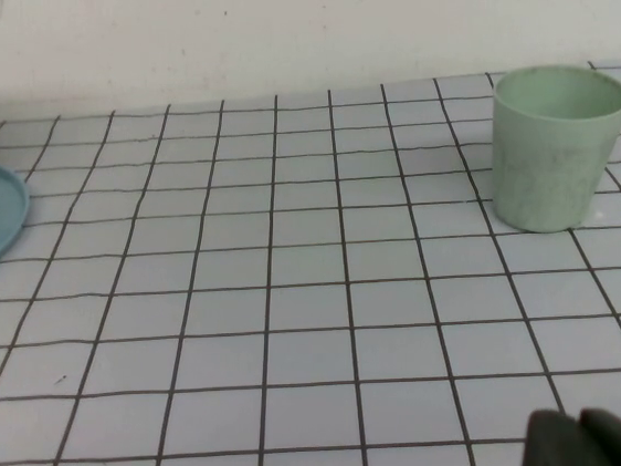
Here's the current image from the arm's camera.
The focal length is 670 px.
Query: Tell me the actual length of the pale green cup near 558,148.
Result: approximately 0.100 metres
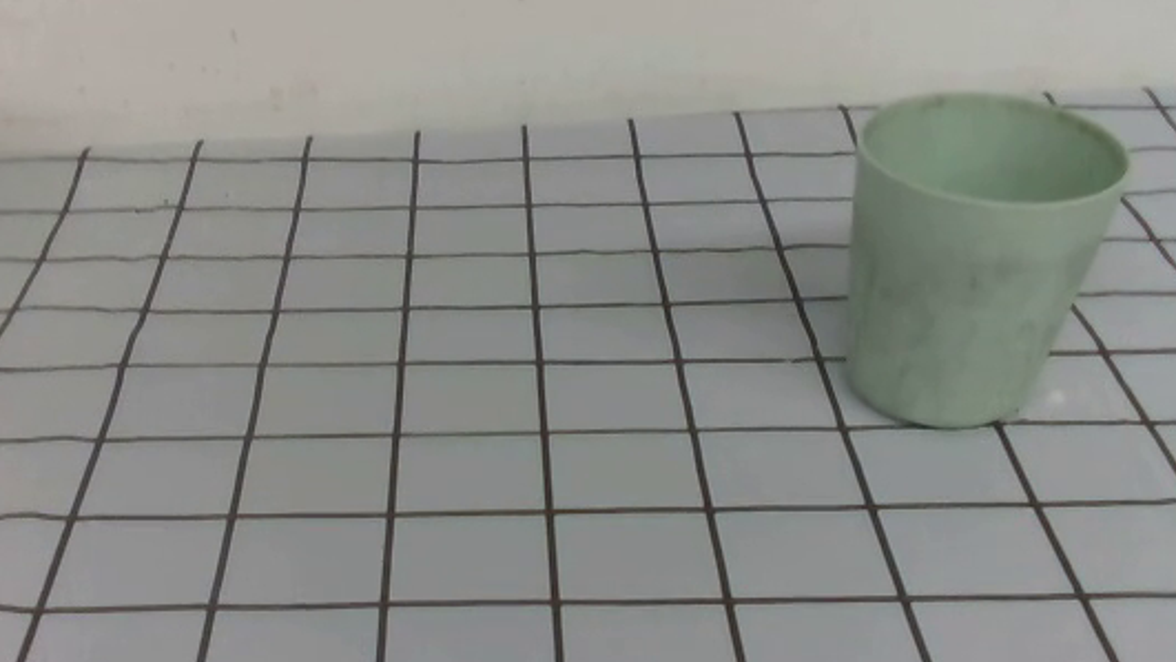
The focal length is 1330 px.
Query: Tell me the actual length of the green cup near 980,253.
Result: approximately 0.099 metres
